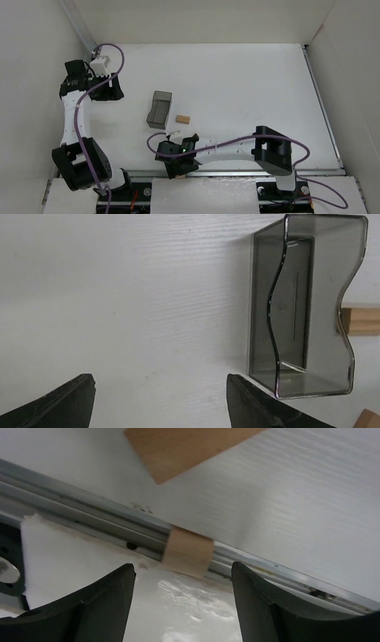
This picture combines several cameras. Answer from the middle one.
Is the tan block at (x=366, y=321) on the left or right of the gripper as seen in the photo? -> It's right for the tan block at (x=366, y=321).
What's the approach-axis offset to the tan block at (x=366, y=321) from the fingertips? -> I'd say 152 millimetres.
